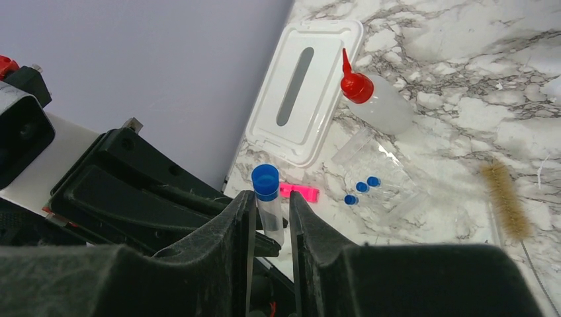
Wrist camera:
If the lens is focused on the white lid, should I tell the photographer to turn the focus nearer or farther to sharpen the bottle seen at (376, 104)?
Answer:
Nearer
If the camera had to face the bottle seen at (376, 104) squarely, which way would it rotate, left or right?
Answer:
Right
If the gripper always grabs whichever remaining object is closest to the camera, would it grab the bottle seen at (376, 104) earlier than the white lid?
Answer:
Yes
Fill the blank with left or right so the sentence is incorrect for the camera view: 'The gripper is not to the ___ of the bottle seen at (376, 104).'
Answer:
Left
